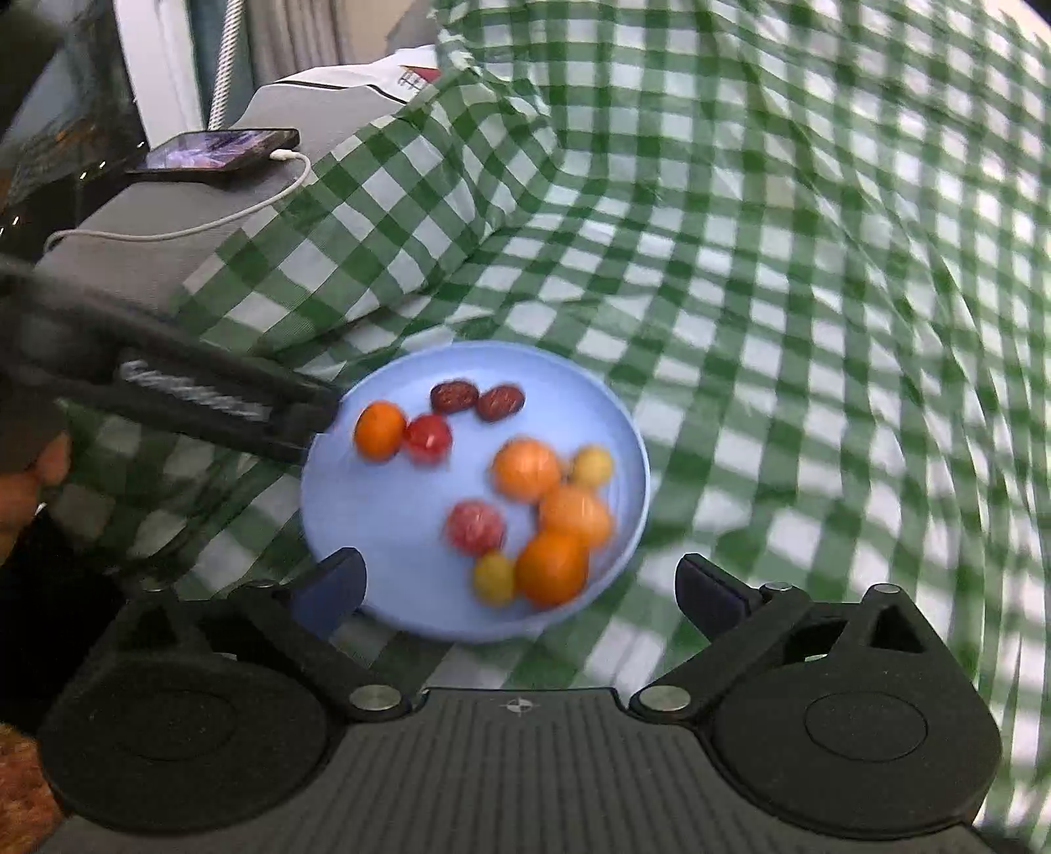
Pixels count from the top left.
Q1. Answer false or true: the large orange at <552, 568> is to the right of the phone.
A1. true

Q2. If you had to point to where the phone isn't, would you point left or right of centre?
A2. right

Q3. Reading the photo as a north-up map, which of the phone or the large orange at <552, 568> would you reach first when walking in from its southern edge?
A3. the large orange

